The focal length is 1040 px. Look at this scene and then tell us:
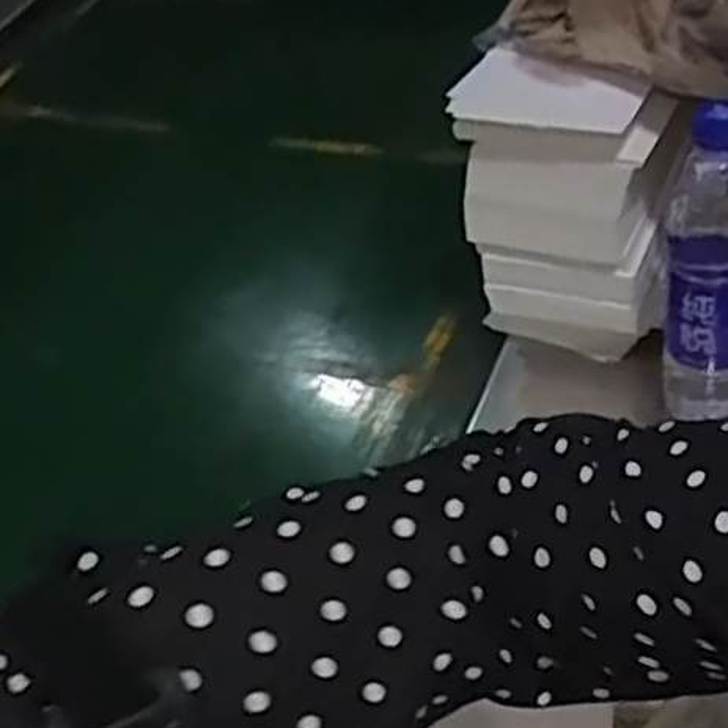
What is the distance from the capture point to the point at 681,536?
25.2 cm

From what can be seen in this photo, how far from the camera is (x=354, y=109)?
1527 millimetres

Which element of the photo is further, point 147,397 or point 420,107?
point 420,107

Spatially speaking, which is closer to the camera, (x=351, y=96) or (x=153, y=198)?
(x=153, y=198)

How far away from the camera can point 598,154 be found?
2.134 feet

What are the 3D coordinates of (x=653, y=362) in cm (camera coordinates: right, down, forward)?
(22.1, -0.1, 77.6)

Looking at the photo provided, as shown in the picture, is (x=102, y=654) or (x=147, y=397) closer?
(x=102, y=654)

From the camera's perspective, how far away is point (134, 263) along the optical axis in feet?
3.83

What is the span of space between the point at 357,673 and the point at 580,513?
75 millimetres

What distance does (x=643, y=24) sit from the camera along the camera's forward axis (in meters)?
0.62

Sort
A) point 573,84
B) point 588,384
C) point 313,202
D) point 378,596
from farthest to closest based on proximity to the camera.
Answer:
point 313,202 > point 588,384 > point 573,84 > point 378,596

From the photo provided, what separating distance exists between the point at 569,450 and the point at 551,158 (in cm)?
40.4

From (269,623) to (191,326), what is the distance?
3.072 ft

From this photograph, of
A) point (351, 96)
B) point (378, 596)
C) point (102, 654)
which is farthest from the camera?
point (351, 96)

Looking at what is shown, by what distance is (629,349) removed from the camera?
0.77 meters

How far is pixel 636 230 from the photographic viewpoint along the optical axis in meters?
0.76

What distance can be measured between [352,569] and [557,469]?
0.07 meters

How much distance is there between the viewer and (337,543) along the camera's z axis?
0.28 meters

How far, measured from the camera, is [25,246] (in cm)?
116.0

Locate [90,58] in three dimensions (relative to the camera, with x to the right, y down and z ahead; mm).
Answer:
(-366, -410, 1564)

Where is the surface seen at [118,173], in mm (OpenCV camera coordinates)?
(-248, -191, 1160)

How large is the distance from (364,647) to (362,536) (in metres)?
0.03

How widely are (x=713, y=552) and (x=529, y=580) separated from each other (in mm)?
59
